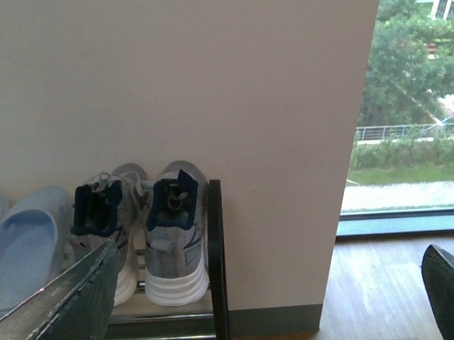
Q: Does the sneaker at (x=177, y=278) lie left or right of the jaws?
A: My answer: left.
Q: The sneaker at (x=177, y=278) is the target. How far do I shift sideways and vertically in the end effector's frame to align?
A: Move the gripper 94 millimetres left and 295 millimetres down.
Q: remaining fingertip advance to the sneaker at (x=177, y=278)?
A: Still 272 millimetres.
